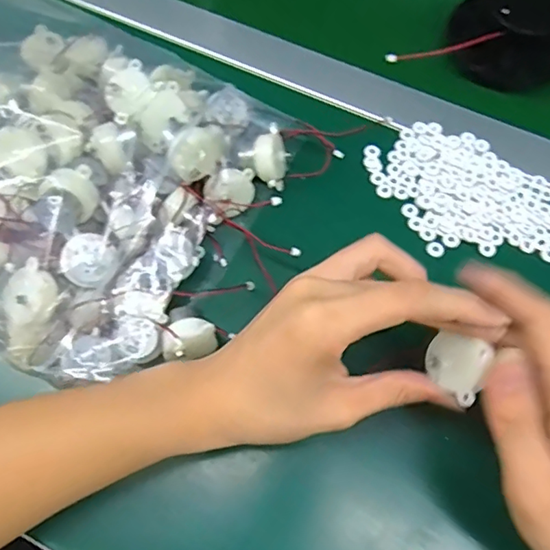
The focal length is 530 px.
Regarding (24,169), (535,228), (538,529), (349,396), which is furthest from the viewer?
(535,228)

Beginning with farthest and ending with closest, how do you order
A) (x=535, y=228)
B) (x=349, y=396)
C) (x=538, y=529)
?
(x=535, y=228), (x=349, y=396), (x=538, y=529)

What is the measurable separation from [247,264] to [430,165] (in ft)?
0.485

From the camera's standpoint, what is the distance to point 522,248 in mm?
359

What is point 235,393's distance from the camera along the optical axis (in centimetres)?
25.4

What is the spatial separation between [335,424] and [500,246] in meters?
0.180

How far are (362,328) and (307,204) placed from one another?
0.158m

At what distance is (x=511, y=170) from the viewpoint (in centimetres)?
37.6

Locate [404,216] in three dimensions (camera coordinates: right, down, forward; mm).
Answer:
(90, -40, 368)

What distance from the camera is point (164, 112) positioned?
1.093 feet

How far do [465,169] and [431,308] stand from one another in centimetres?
18.1

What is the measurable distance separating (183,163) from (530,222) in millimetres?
235

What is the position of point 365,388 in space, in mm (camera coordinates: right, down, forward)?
(45, 57, 265)

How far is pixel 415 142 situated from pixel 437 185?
3.8 centimetres

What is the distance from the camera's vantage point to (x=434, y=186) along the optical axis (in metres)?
0.370

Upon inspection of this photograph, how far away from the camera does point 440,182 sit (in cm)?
37.1

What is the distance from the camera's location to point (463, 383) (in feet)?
0.872

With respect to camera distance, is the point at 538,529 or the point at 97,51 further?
the point at 97,51

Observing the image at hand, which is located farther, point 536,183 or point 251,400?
point 536,183

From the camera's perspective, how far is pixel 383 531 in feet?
1.088

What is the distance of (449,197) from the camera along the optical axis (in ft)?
1.200

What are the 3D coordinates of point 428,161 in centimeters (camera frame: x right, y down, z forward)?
(10.9, -8.1, 37.8)
